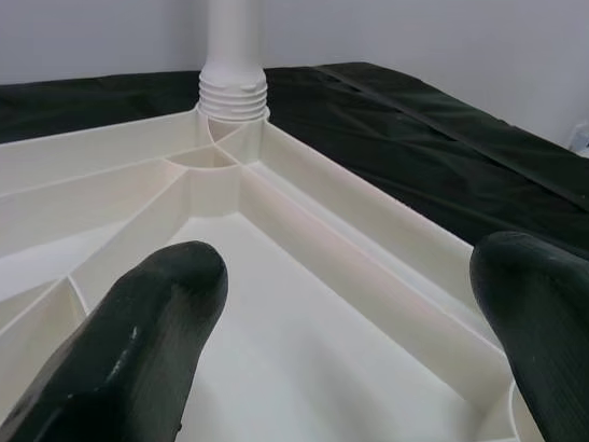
Prompt: Give me the depth of the spot at pixel (246,402).
Response: 15.7 cm

Prompt: the depth at the spot at pixel (85,140)?
Response: 26.9 cm

Prompt: I want to know how far the spot at pixel (447,411) is from the camera.
Response: 16.3 cm

Prompt: The spot at pixel (363,106) is further than the spot at pixel (558,359) by how much?
Response: 39.1 cm

Prompt: The spot at pixel (378,242) is how far from the camera?
Response: 24.7 cm

